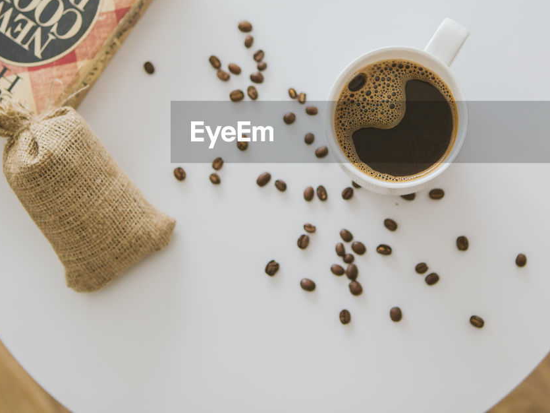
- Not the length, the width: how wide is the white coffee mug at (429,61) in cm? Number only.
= 8.2
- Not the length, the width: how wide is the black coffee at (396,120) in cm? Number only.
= 7.9
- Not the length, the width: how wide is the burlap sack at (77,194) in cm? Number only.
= 6.4
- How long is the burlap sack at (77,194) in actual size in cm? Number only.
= 12.9
